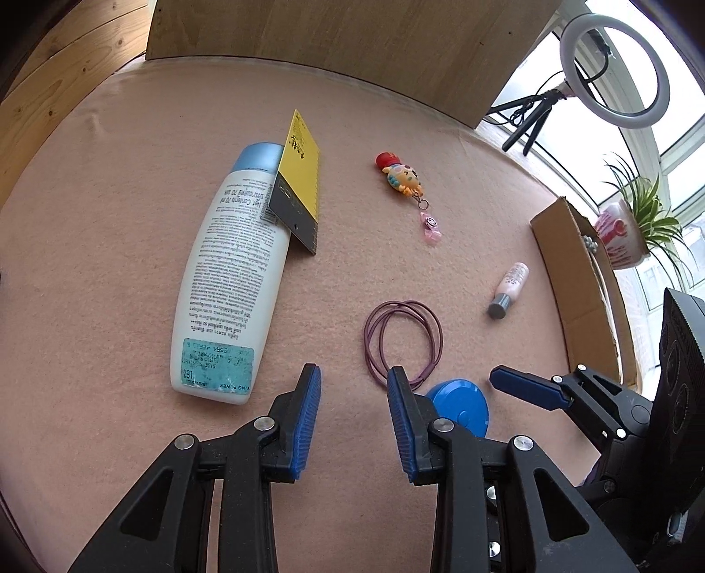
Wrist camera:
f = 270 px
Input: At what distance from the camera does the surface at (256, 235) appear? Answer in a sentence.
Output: The camera is 11.5 centimeters from the surface at (256, 235).
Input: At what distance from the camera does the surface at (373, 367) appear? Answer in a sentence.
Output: The camera is 14.3 centimeters from the surface at (373, 367).
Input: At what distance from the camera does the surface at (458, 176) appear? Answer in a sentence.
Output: The camera is 26.1 centimeters from the surface at (458, 176).
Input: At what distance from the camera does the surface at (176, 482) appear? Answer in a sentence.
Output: The camera is 4.6 centimeters from the surface at (176, 482).
